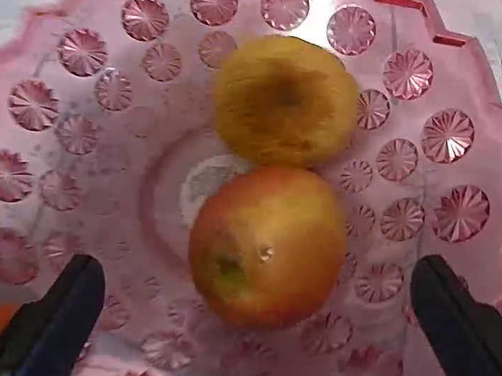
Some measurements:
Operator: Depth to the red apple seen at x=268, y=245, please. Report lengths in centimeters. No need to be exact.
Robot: 15 cm.
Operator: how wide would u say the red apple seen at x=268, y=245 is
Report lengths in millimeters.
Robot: 61 mm.
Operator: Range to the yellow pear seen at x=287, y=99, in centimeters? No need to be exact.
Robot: 20 cm.
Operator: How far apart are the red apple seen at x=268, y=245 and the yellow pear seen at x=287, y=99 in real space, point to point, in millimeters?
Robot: 76 mm.
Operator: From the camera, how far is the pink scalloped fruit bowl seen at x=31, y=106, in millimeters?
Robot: 207 mm.
